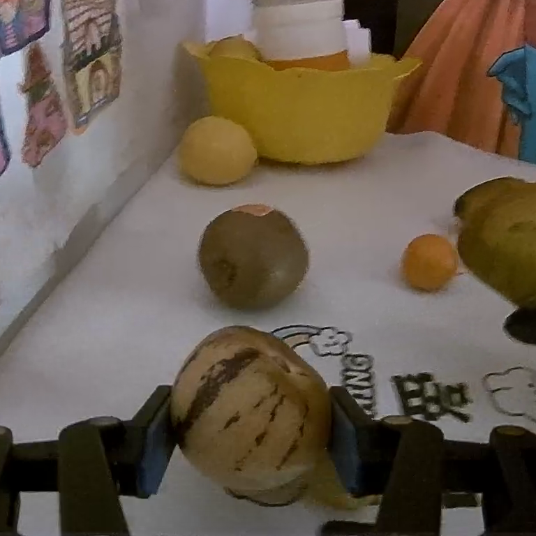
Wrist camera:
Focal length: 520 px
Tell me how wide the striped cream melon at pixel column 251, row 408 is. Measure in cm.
I'd estimate 4.4 cm.
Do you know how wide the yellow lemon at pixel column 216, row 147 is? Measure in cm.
6.1 cm or so.
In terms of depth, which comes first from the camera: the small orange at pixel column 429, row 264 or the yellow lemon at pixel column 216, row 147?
The small orange is closest.
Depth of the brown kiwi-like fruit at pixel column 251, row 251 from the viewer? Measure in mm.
Close to 252 mm.
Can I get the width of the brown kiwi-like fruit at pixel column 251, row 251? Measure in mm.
Best guess: 54 mm.
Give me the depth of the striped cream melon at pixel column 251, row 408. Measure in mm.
About 127 mm.
